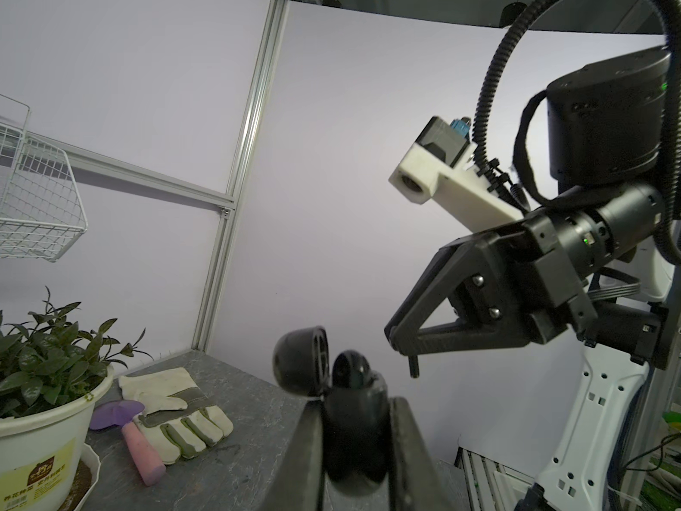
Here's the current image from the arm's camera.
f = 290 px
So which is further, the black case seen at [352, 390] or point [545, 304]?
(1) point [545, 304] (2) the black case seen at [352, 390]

1

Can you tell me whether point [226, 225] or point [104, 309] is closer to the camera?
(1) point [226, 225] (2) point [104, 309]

2

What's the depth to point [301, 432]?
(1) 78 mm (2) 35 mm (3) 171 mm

1

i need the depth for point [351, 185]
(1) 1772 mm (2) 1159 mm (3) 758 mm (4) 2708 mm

3

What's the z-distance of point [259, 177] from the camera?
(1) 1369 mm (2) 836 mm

2

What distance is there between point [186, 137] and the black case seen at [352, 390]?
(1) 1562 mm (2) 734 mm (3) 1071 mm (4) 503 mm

2

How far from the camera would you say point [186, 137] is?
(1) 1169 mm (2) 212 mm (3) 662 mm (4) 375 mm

3

